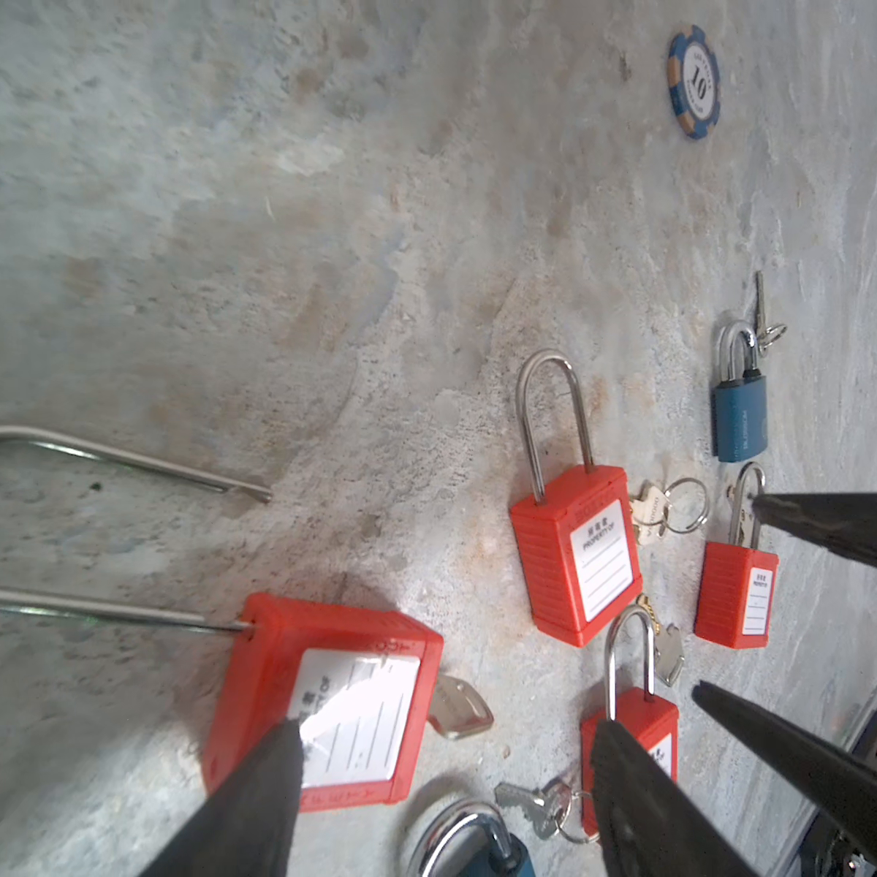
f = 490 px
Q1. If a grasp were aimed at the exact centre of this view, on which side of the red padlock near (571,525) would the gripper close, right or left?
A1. left

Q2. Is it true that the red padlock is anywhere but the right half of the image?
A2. no

